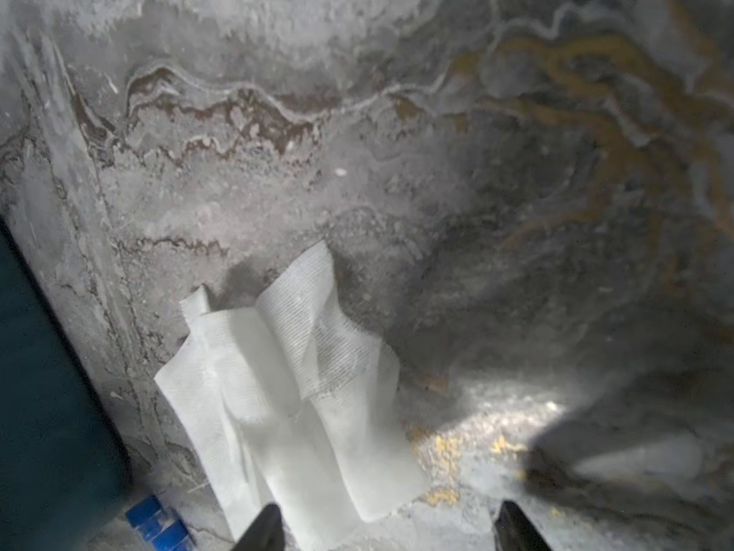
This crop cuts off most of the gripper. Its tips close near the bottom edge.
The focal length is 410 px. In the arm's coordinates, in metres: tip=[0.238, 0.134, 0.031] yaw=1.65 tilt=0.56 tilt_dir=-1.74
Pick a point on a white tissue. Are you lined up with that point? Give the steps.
White tissue: at (278, 382)
Where the gripper would land: (440, 464)
Gap right in the image ~ -0.051 m
Gap up in the image ~ 0.014 m
Image right, in the arm's axes = (cos(yaw), sin(yaw)) = (cos(1.65), sin(1.65)) = (-0.079, 0.997)
Image up, in the arm's axes = (-sin(yaw), cos(yaw)) = (-0.997, -0.079)
Move = gap right * image right + gap up * image up = -0.051 * (-0.079, 0.997) + 0.014 * (-0.997, -0.079) = (-0.010, -0.052) m
Goal = tip + move = (0.238, 0.134) + (-0.010, -0.052) = (0.228, 0.082) m
Distance to move = sqrt((-0.010)**2 + (-0.052)**2) = 0.053 m
Lined up (within 0.02 m)? 0.053 >= 0.02, so no
